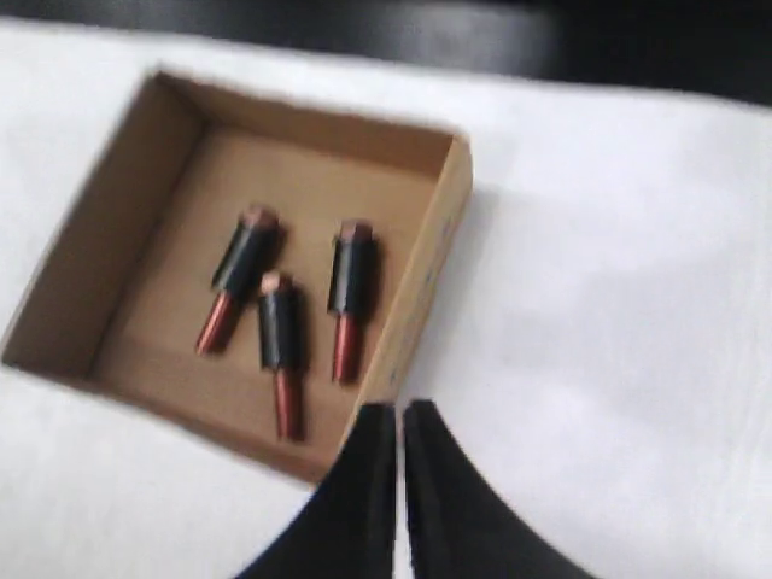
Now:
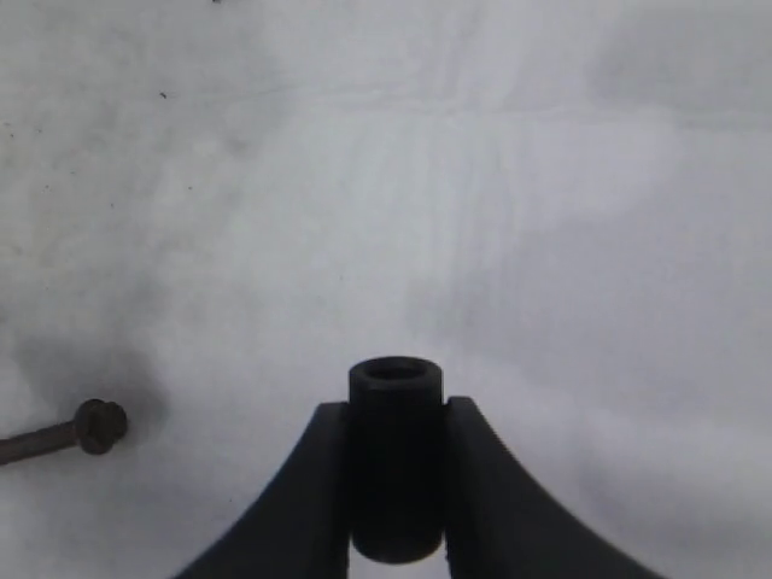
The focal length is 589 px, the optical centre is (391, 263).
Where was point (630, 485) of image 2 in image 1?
out of view
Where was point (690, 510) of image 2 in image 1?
out of view
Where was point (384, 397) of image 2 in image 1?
moved
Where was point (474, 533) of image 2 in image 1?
on the gripper
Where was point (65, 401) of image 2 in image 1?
out of view
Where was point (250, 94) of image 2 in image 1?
out of view
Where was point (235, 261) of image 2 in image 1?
out of view
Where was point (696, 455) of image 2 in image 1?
out of view
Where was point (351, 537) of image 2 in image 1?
on the gripper
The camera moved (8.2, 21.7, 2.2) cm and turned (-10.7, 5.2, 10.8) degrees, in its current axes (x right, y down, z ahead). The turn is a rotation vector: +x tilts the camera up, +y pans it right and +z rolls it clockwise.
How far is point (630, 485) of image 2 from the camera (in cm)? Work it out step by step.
In image 1: out of view, so can't triangulate
Depth ≈ 19.2 cm
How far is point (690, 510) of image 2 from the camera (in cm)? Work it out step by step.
In image 1: out of view, so can't triangulate
Depth ≈ 18.8 cm
